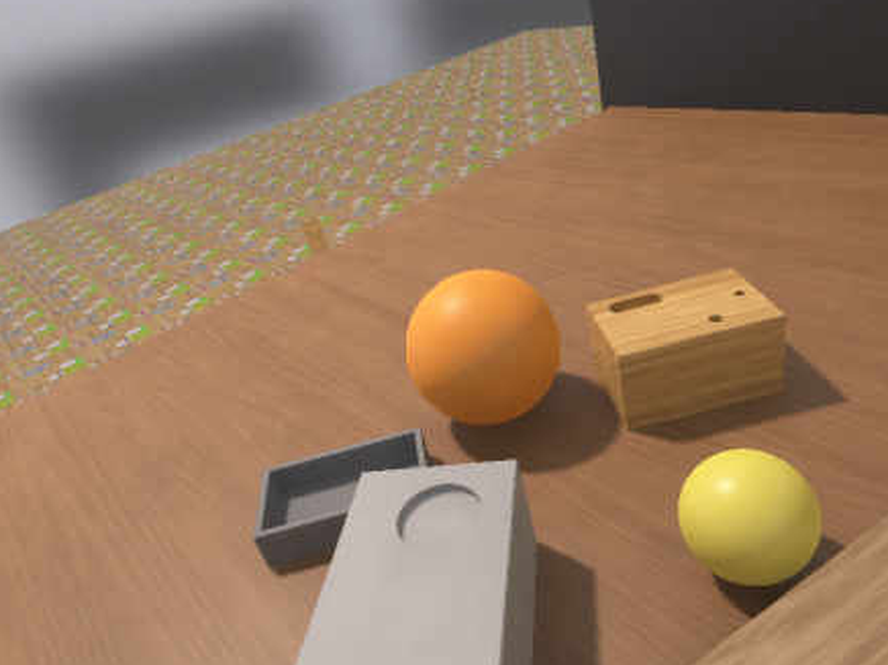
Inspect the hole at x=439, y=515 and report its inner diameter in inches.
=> 1.1
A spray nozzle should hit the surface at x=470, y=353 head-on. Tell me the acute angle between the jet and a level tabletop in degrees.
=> 29
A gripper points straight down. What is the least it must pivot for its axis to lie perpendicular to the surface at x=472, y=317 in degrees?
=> 36
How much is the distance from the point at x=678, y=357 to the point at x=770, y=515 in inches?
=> 3.4
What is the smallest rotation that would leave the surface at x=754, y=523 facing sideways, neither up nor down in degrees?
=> 42
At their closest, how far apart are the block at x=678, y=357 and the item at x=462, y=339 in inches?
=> 0.6
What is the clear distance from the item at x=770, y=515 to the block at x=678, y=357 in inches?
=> 2.1
